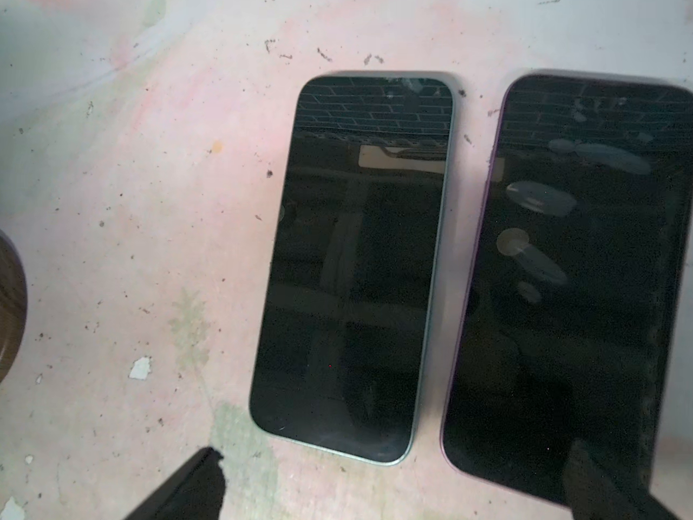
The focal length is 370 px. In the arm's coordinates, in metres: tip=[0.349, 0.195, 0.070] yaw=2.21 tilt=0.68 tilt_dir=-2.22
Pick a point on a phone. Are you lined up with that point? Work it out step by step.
Phone: at (334, 389)
Where the gripper would land if it went straight down: (411, 416)
Offset right in the picture ~ -0.031 m
Offset up in the picture ~ 0.008 m
Picture right, in the arm's axes = (cos(yaw), sin(yaw)) = (cos(2.21), sin(2.21)) = (-0.597, 0.803)
Picture up, in the arm's axes = (-sin(yaw), cos(yaw)) = (-0.803, -0.597)
Move = offset right * picture right + offset up * picture up = -0.031 * (-0.597, 0.803) + 0.008 * (-0.803, -0.597) = (0.012, -0.030) m
Goal = tip + move = (0.349, 0.195) + (0.012, -0.030) = (0.361, 0.165) m
Length of the move = sqrt(0.012**2 + (-0.030)**2) = 0.032 m
Lined up (within 0.02 m)? 0.032 >= 0.02, so no
